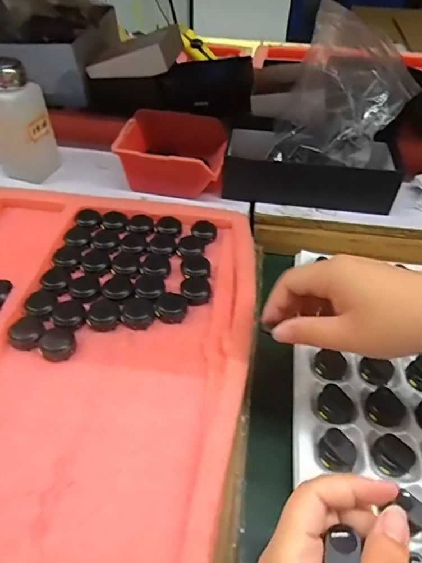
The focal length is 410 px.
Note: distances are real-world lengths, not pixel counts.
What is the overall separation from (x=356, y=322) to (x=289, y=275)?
0.194 feet

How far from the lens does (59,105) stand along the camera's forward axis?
0.593 metres

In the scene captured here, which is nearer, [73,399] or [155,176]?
[73,399]

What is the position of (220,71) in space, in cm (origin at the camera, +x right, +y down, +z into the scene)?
(1.5, -31.3, 61.9)

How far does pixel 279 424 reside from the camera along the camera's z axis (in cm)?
41.5

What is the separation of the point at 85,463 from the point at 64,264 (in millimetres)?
204

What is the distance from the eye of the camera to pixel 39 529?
25.6 centimetres

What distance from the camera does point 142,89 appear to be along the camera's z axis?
58.0 cm

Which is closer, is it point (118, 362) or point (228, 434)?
point (228, 434)

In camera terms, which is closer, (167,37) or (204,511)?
(204,511)

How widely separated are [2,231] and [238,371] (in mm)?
311

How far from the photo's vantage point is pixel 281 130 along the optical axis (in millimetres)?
527

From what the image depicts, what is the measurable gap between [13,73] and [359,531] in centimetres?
51.4

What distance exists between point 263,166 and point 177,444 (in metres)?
0.323

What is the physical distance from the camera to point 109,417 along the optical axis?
1.035 ft

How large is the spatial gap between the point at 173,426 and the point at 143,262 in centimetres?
17.7

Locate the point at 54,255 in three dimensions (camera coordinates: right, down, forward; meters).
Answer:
(-0.162, -0.026, 0.427)

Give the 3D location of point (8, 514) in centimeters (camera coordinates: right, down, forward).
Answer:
(-12.8, 14.7, 26.1)

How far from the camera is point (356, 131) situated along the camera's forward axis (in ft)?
1.419

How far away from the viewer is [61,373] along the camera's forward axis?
0.339m

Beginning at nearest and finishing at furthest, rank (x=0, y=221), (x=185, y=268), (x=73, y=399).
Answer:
1. (x=73, y=399)
2. (x=185, y=268)
3. (x=0, y=221)

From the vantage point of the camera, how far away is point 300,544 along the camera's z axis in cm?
20.1

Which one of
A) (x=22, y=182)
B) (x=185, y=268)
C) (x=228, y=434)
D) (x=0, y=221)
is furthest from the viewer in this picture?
(x=22, y=182)
